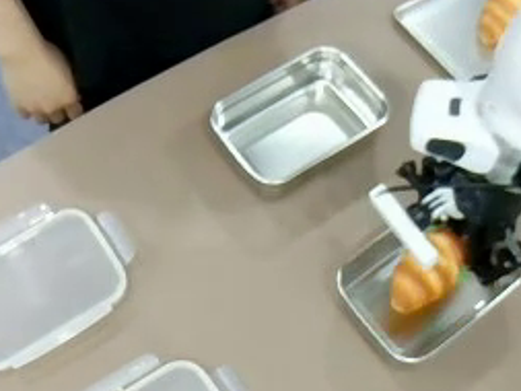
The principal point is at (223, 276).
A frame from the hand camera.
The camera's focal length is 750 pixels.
Operator: In centimeters, what is the displacement from the camera's optical center to the plastic lid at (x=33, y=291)? Use the axes x right, y down, z forward.
Robot: -20.5, 1.6, 79.0
Operator: in camera coordinates (x right, y down, z forward), what is the position of the bread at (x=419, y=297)? use centimeters.
Robot: 18.5, 2.0, 69.5
